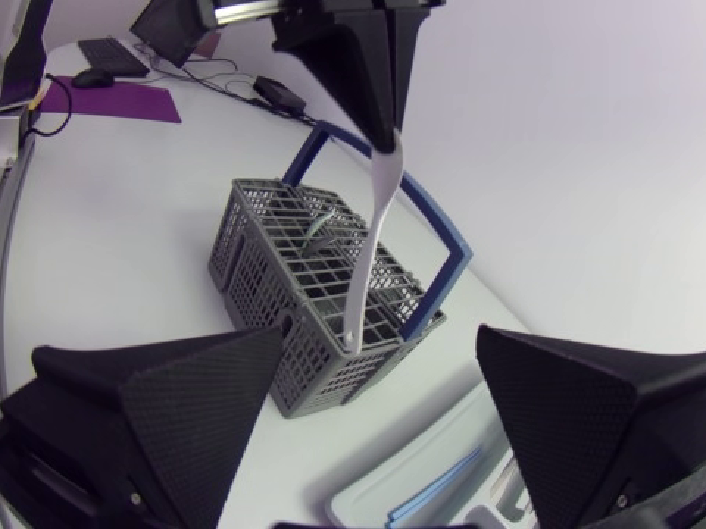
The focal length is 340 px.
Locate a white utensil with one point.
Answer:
(359, 294)

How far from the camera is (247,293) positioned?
0.311 meters

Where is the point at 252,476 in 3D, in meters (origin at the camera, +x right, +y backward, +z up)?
(-0.085, -0.224, -0.172)

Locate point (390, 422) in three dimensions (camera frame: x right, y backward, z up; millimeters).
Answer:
(38, -337, -174)

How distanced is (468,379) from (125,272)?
473 mm

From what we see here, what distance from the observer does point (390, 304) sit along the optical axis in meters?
0.290

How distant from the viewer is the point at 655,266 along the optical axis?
1.644 feet

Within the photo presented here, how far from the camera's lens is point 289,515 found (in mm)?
210

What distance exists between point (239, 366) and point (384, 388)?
326mm

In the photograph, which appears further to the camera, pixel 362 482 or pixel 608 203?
pixel 608 203

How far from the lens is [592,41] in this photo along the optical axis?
51.5 centimetres

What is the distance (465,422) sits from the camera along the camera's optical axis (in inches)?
15.00

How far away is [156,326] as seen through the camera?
28.2 cm

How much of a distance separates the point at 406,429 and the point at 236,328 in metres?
0.215

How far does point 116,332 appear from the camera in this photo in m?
0.250

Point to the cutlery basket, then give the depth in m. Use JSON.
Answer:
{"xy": [258, 241], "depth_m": 0.290}

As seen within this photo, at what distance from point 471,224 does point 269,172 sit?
1.633 feet

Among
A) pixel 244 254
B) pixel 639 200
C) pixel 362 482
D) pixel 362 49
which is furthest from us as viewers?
pixel 639 200

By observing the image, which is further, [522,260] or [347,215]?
[522,260]
